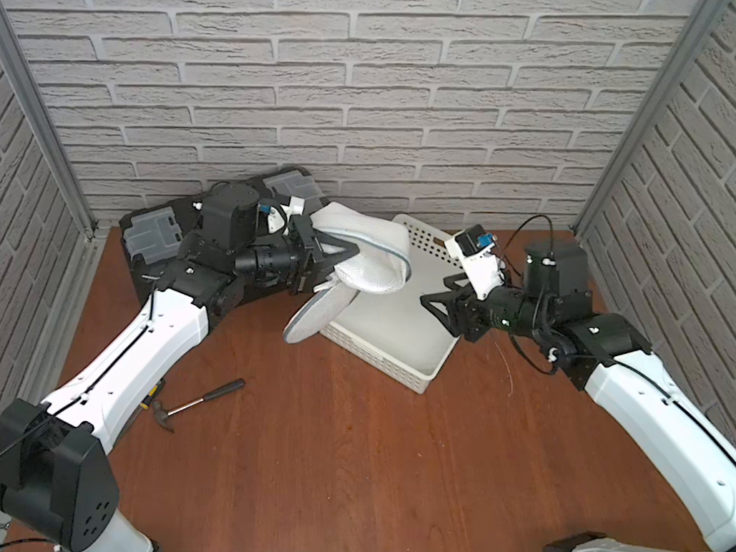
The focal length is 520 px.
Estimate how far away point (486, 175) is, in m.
1.165
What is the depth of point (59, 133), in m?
1.066
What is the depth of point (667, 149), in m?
0.981
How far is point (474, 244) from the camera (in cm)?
65.9
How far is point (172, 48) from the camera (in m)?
0.938
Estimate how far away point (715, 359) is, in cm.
85.6
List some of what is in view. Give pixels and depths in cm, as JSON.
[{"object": "black handled hammer", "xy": [161, 410], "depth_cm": 92.7}]
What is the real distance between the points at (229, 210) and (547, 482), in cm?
70.0
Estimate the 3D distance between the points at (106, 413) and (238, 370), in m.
0.538
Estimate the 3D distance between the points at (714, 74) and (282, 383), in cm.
91.5
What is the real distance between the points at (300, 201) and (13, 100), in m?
0.619
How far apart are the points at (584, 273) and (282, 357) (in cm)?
58.4
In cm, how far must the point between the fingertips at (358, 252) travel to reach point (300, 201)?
11.5
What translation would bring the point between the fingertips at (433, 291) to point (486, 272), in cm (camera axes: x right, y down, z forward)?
4.2, -2.8, -10.7
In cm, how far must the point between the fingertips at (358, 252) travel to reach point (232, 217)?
21.7
